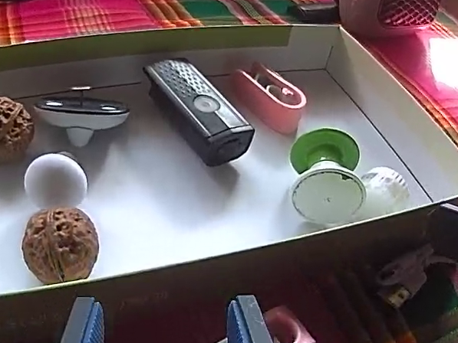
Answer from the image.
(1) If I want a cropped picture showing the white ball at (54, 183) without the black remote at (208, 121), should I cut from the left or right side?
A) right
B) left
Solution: A
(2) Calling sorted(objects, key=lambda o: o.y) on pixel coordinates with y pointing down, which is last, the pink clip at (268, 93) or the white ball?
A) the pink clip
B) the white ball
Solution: B
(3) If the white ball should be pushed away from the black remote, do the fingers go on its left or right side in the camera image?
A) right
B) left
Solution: A
